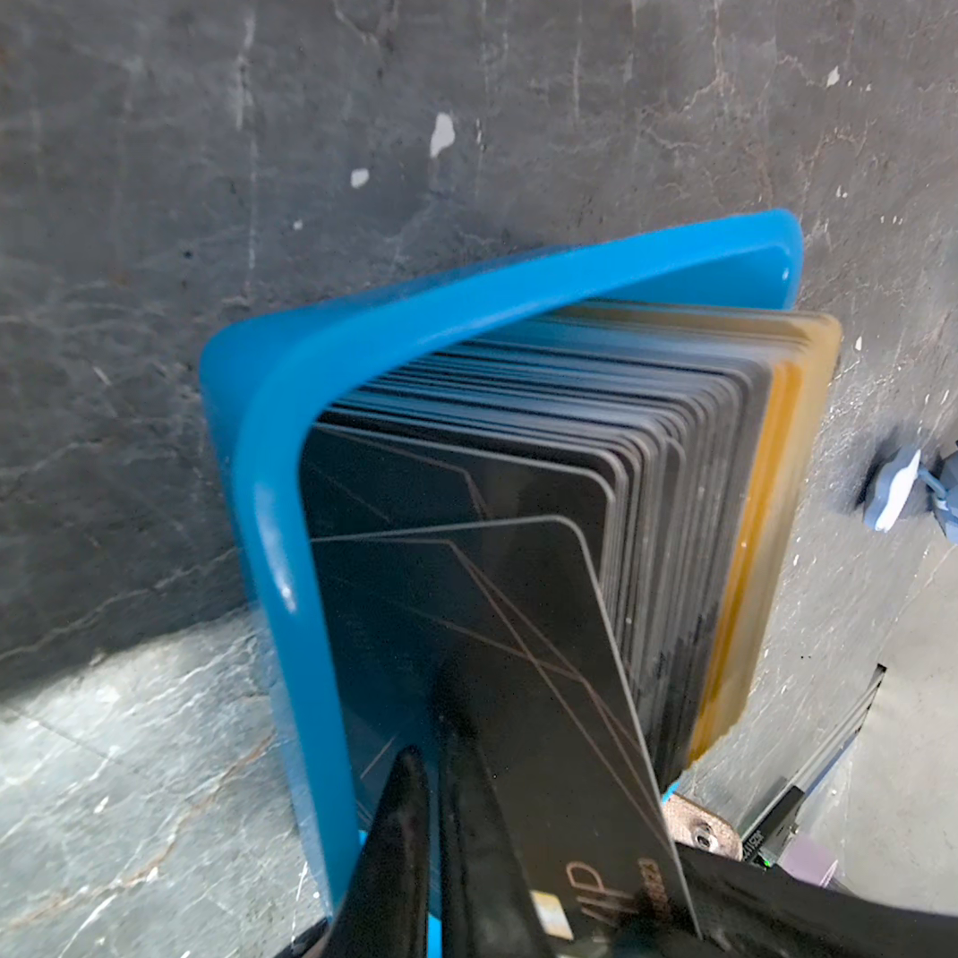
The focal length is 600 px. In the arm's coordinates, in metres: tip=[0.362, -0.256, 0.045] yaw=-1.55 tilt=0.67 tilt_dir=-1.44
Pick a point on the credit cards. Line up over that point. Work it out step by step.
Credit cards: at (647, 449)
Spot straight below the gripper: (428, 782)
Error right in the picture ≈ 0.019 m
Error up in the picture ≈ 0.055 m
Picture right, in the arm's axes = (cos(yaw), sin(yaw)) = (cos(-1.55), sin(-1.55)) = (0.021, -1.000)
Picture up, in the arm's axes = (-sin(yaw), cos(yaw)) = (1.000, 0.021)
Move = error right × picture right + error up × picture up = 0.019 × (0.021, -1.000) + 0.055 × (1.000, 0.021) = (0.055, -0.018) m
Target = tip + move = (0.362, -0.256) + (0.055, -0.018) = (0.417, -0.274) m
Distance to move = √(0.055² + (-0.018)²) = 0.058 m
Already lined up (within 0.02 m)? 0.058 ≥ 0.02, so no
